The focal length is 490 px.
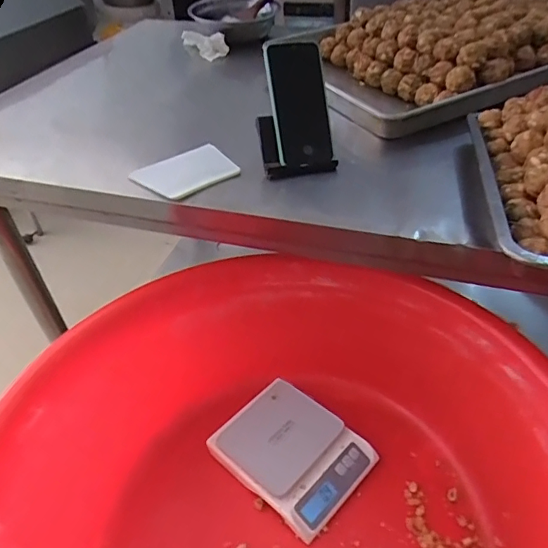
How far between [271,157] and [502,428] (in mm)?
454

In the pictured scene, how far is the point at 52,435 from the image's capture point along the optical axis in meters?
0.581

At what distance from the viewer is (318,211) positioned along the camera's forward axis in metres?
0.633

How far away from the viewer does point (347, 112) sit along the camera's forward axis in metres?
0.798

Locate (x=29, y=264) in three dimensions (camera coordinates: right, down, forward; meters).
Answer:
(-0.436, -0.018, 0.888)

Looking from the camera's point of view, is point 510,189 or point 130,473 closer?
point 510,189

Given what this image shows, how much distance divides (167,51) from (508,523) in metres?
0.950

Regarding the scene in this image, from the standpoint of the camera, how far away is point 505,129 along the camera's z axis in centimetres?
68.3

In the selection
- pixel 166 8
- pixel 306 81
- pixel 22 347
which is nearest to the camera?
pixel 306 81

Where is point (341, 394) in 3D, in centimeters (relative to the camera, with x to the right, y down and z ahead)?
(10.5, 18.7, 76.1)

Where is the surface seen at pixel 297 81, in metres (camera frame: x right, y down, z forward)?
(0.032, -0.253, 0.646)

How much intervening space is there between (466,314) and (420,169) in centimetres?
25.0

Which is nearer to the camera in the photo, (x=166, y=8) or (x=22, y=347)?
(x=22, y=347)

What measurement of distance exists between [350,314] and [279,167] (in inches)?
9.48

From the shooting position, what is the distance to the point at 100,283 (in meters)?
1.766

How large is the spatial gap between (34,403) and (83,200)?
0.856 feet

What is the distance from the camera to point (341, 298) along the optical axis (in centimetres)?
72.6

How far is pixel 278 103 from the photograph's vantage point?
2.132 feet

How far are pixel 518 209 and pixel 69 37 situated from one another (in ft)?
4.999

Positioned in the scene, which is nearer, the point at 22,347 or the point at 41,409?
the point at 41,409

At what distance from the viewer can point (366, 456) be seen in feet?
2.220

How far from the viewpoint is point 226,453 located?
26.04 inches

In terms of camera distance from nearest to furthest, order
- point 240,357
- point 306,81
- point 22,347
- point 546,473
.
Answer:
1. point 546,473
2. point 306,81
3. point 240,357
4. point 22,347
